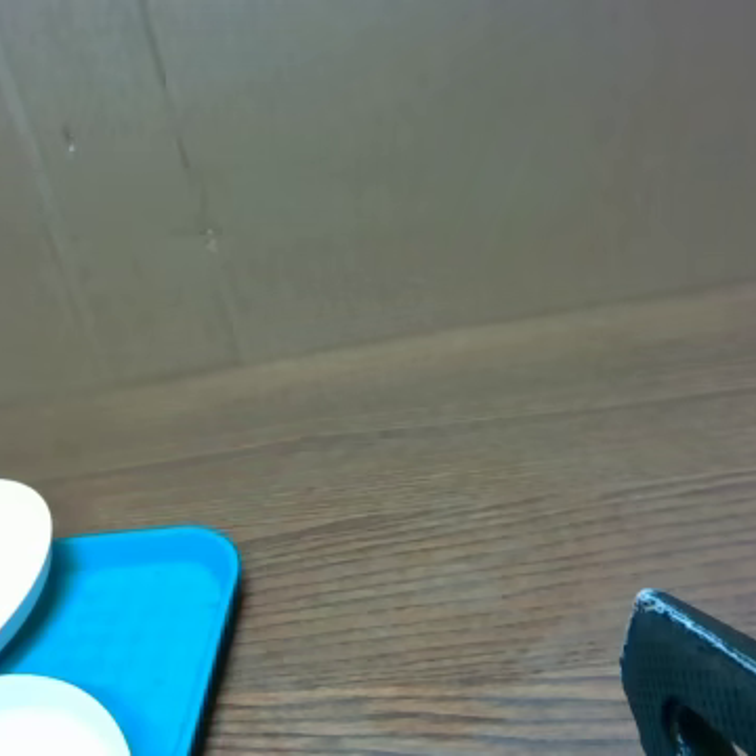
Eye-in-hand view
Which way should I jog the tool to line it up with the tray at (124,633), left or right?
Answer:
left
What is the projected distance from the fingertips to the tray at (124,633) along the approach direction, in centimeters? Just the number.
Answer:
19.9
